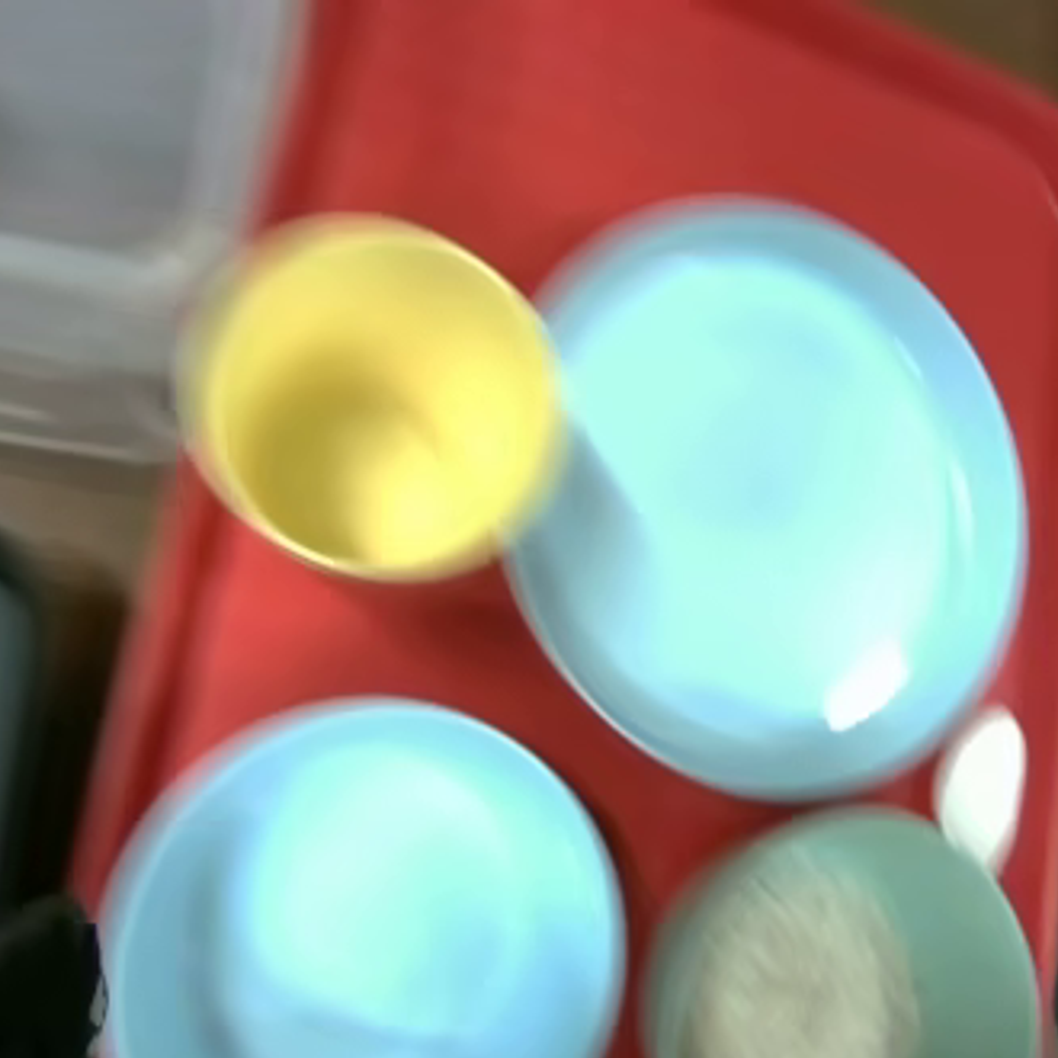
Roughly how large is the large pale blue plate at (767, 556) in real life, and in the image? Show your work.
Actual size: about 18.9 cm
Edge pixels: (737, 794), (811, 216)
Apparent size = sqrt((811 - 737)^2 + (794 - 216)^2) = 583 px
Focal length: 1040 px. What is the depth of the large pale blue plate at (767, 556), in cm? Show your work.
Depth = focal length * actual size / apparent size = 1040 * 18.9 / 583 = 33.7 cm
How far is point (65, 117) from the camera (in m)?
0.282
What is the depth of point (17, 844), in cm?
25.9
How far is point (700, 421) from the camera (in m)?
0.337
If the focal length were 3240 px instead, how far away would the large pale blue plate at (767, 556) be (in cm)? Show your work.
Depth = focal length * actual size / apparent size = 3240 * 18.9 / 583 = 105.0 cm
